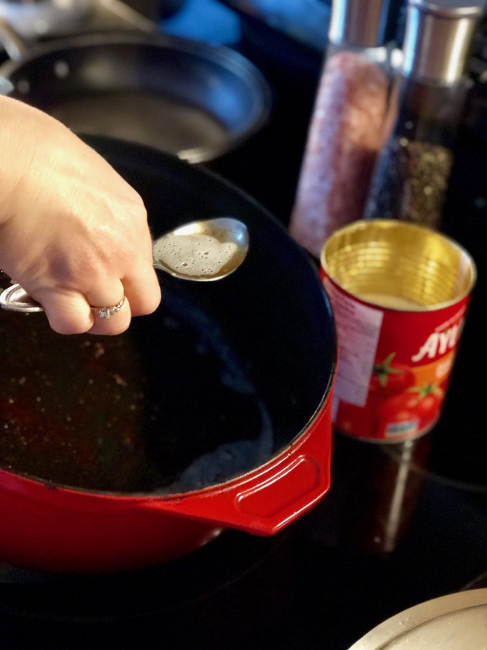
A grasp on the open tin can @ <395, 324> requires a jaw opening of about 7.1 centimeters.
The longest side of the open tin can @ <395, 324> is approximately 12.6 centimeters.
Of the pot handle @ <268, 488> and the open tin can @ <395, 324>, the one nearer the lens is the pot handle.
